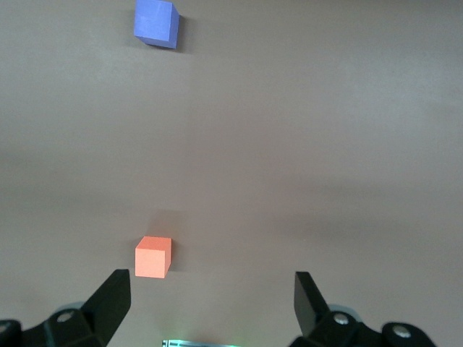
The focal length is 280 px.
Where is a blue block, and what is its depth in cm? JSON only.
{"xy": [156, 17], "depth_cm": 45.9}
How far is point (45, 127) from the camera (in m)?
0.560
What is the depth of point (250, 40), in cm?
52.4
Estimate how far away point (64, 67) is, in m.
0.534
